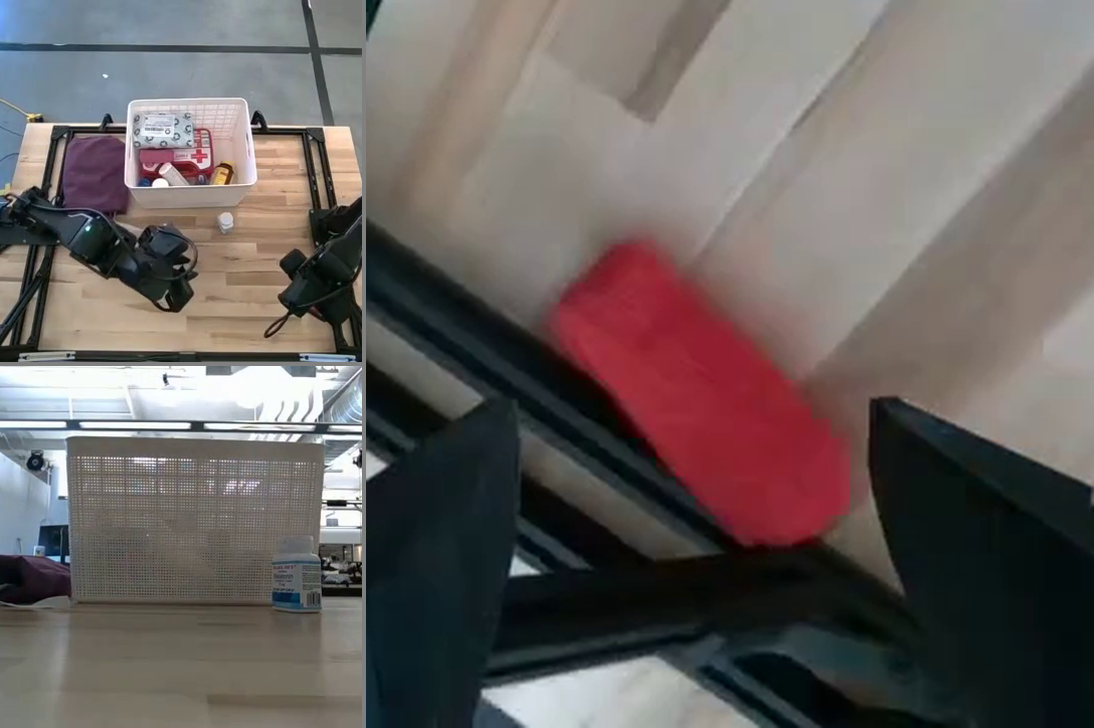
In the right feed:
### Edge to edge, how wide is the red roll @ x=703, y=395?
Roughly 1.9 inches.

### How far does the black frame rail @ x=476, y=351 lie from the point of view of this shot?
Roughly 10.7 inches.

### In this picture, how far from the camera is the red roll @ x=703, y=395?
Roughly 9.3 inches.

